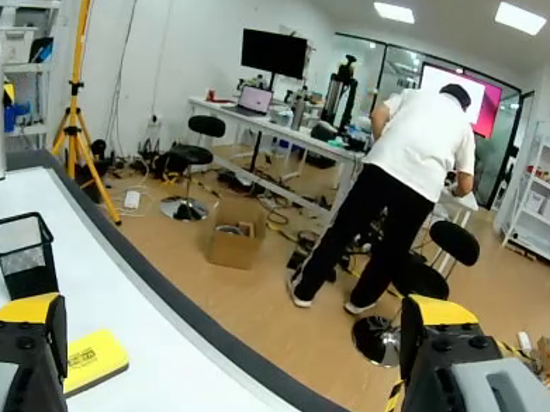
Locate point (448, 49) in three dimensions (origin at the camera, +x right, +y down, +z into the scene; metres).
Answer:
(3.515, -2.853, 4.489)

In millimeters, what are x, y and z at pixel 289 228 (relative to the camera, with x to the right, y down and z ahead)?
(112, 178, 2343)

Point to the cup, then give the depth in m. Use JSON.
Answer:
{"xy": [23, 255], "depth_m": 0.236}

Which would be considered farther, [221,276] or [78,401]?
[221,276]

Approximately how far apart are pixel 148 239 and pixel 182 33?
2.198 meters

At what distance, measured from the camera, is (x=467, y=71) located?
14.567 ft

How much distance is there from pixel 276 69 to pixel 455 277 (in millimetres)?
2440

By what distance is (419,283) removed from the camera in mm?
1201

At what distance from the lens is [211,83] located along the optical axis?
323.5 cm

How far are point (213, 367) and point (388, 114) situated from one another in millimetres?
1344

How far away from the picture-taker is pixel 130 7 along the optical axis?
6.543 feet

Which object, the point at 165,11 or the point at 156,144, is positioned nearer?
the point at 165,11

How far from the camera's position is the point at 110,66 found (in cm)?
212.2

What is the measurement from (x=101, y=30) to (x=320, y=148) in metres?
2.073

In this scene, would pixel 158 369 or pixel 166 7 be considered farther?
pixel 166 7

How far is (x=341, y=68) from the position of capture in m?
3.926

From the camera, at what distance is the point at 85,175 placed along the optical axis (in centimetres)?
184.4

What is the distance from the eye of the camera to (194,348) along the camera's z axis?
32.2 centimetres
